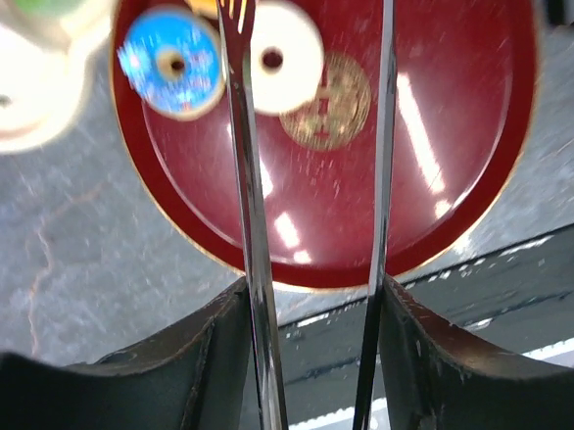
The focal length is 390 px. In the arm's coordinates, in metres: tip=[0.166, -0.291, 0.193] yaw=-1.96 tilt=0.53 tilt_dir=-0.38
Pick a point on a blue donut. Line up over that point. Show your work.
Blue donut: pixel (168, 56)
Spot straight below the gripper: (317, 189)
Error right in the image ≈ -0.099 m
Error up in the image ≈ 0.099 m
Image right, in the arm's axes = (cos(yaw), sin(yaw)) = (cos(-1.96), sin(-1.96)) = (-0.379, -0.925)
Image up, in the arm's axes = (-sin(yaw), cos(yaw)) = (0.925, -0.379)
Move = error right · image right + error up · image up = -0.099 · (-0.379, -0.925) + 0.099 · (0.925, -0.379) = (0.129, 0.054) m
New position = tip + move = (0.166, -0.291) + (0.129, 0.054) = (0.295, -0.237) m
Length of the move = √(0.129² + 0.054²) = 0.140 m
Lined up already (within 0.02 m)? 0.140 ≥ 0.02, so no
